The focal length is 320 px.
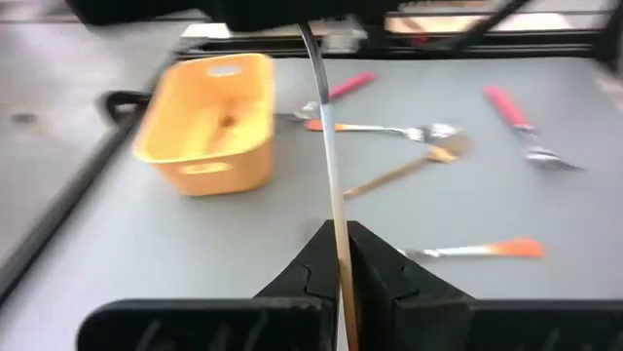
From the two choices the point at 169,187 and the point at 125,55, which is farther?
the point at 125,55

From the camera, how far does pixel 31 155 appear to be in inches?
71.27

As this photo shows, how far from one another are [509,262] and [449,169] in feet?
0.414

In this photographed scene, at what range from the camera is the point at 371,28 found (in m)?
0.536

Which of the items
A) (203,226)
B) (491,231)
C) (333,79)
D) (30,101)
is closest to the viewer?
(491,231)

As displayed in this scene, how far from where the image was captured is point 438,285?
2.47 inches

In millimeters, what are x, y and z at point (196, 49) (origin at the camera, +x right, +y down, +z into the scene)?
(-232, -253, 616)

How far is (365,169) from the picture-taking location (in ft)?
1.298

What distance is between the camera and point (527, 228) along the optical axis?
0.324 m

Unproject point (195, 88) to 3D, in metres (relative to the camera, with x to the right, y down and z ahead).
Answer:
(-0.177, -0.134, 0.467)

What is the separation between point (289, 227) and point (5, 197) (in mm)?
2011

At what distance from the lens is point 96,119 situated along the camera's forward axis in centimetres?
199.3

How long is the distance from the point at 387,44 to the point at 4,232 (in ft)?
6.180

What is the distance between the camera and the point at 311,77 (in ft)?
1.744

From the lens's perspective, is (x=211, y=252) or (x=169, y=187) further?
(x=169, y=187)

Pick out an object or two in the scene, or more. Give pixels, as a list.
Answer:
- fork [330, 157]

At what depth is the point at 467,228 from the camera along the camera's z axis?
33.0 cm

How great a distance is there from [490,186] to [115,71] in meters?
2.777
